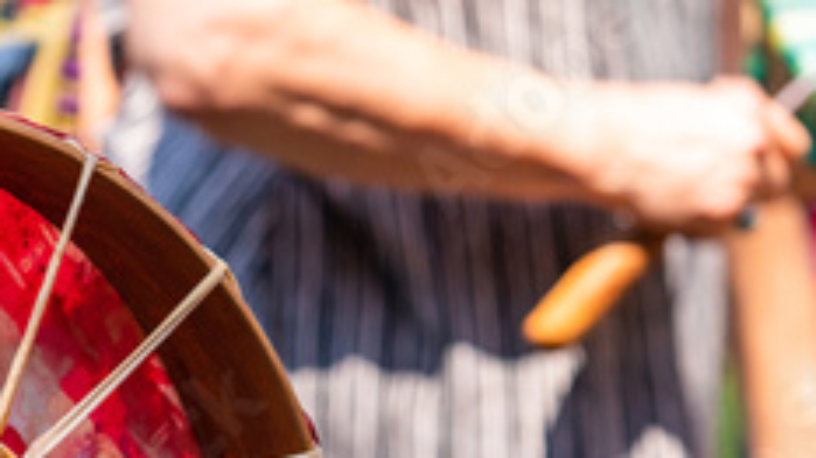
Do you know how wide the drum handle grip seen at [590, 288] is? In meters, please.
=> 0.032 m
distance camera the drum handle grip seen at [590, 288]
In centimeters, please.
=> 195.0 cm
